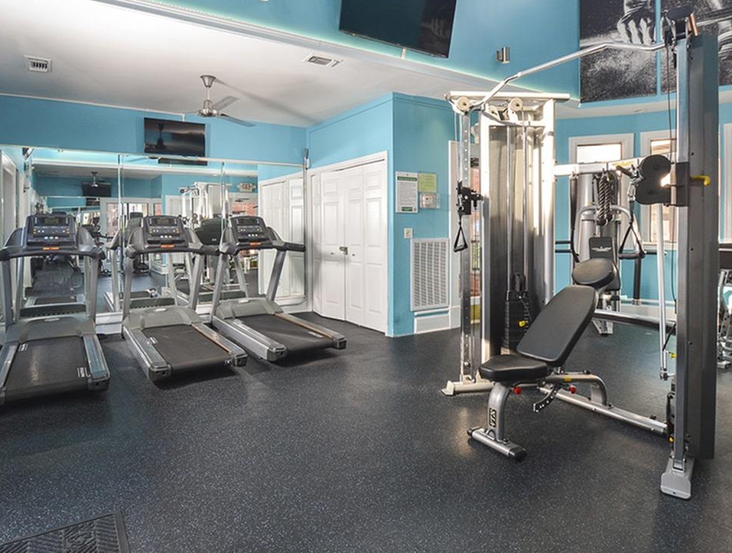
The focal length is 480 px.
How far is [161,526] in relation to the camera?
6.99 ft

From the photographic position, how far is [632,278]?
7.13 metres

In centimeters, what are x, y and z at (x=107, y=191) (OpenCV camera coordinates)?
(-328, -108, 592)

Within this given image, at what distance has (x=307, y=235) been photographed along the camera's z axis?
7.11 meters

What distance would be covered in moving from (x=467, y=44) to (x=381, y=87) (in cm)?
113

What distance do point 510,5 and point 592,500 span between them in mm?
5550

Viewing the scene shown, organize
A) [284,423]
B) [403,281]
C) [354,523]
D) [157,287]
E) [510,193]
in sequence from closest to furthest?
[354,523]
[284,423]
[510,193]
[403,281]
[157,287]

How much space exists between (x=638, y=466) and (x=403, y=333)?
330 centimetres

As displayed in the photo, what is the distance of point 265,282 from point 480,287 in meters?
4.35

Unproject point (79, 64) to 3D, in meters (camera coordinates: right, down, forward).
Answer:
(-2.67, -1.97, 4.29)

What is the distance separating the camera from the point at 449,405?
3.60 m

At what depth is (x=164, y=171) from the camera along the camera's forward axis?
6.18m

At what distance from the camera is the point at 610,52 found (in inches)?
252

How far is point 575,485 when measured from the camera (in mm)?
2525

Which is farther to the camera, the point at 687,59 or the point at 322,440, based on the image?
the point at 322,440

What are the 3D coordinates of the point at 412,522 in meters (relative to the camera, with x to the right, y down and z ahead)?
(0.21, 1.10, 2.20)

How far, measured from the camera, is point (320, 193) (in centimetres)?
688

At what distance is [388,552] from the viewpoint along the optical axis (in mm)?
1998

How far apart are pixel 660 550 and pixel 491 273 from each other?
2169mm

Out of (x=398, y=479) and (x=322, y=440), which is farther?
(x=322, y=440)

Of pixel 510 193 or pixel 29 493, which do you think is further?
pixel 510 193

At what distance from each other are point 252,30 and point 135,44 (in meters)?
1.03

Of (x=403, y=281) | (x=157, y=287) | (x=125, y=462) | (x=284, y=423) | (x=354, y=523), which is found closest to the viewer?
(x=354, y=523)
